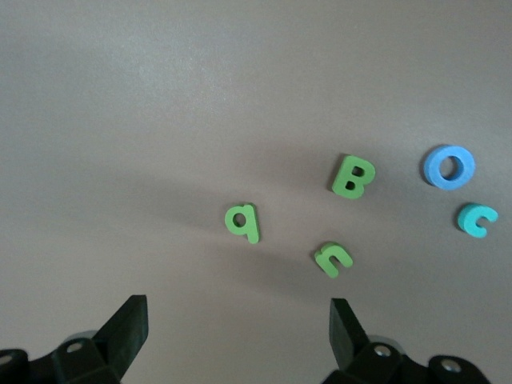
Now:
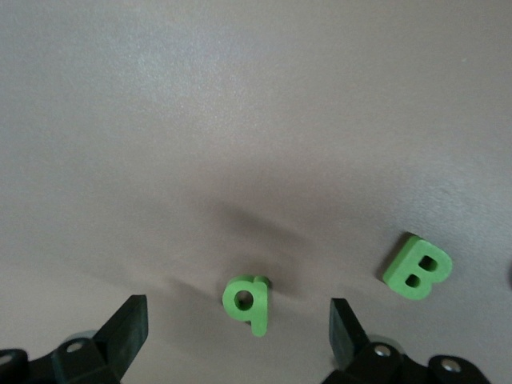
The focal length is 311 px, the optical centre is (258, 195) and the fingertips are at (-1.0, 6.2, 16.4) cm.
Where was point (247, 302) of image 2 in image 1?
[241, 220]
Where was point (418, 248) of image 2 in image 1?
[349, 162]
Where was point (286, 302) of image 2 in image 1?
[269, 218]
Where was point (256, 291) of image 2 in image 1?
[246, 212]
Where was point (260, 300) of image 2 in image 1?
[250, 218]
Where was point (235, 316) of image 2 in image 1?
[235, 232]
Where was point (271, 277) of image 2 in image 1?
[255, 202]
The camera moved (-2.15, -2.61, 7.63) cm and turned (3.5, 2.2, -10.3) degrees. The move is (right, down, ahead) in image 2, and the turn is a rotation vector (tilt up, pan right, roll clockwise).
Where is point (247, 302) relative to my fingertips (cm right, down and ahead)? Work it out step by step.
Match in image 1: (241, 220)
Lens distortion: small
Without the rotation = (241, 220) rotated by (-3.5, -2.2, 10.3) degrees = (223, 235)
Shift in y = 235 − 302 = -67 px
Pixels from centre = 235 − 195 = 40 px
Depth = (focal length × move down − pixels from centre × move ahead) / shift = (311 × (-2.61) − 40 × 7.63) / (-67) = (-811.71 − 305.2) / (-67) = -1116.91 / (-67) = 16.7 cm
Right of the camera = (x − centre x) × depth / focal length = (247 − 258) × 16.7 / 311 = -0.6 cm
Down from the camera = (y − centre y) × depth / focal length = (302 − 195) × 16.7 / 311 = 5.7 cm
Offset = (right, down, depth) − fingertips = (-0.6, 5.7, 16.7) − (-1.0, 6.2, 16.4) = (0.4, -0.5, 0.3) cm
Would closing now pinch that exact spot? yes
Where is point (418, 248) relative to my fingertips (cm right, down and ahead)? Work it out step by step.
Match in image 1: (349, 162)
Lens distortion: small
Without the rotation = (349, 162) rotated by (-3.5, -2.2, 10.3) degrees = (339, 197)
Shift in x = 339 − 418 = -79 px
Pixels from centre = 339 − 258 = 81 px
Depth = (focal length × move right − pixels from centre × move ahead) / shift = (311 × (-2.15) − 81 × 7.63) / (-79) = (-668.65 − 618.03) / (-79) = -1286.68 / (-79) = 16.3 cm
Right of the camera = (x − centre x) × depth / focal length = (418 − 258) × 16.3 / 311 = 8.4 cm
Down from the camera = (y − centre y) × depth / focal length = (248 − 195) × 16.3 / 311 = 2.8 cm
Offset = (right, down, depth) − fingertips = (8.4, 2.8, 16.3) − (-1.0, 6.2, 16.4) = (9.4, -3.4, -0.1) cm
Would closing now pinch that exact spot? no
